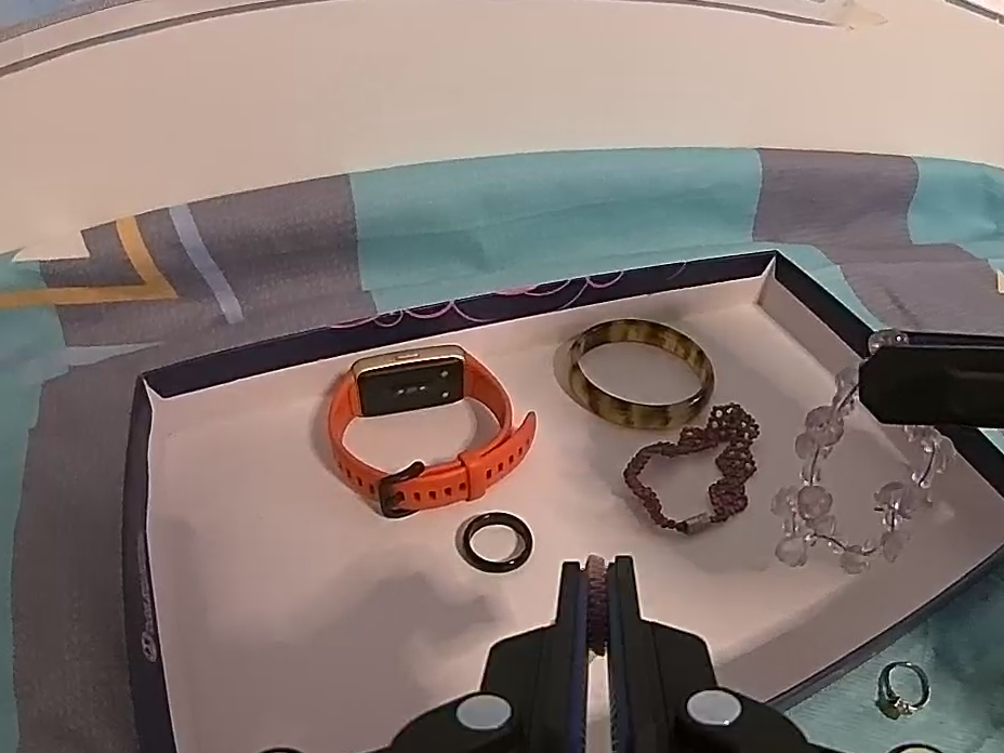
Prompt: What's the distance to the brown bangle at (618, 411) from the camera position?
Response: I'd estimate 0.256 m.

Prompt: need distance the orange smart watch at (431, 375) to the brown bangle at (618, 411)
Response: The distance is about 0.072 m.

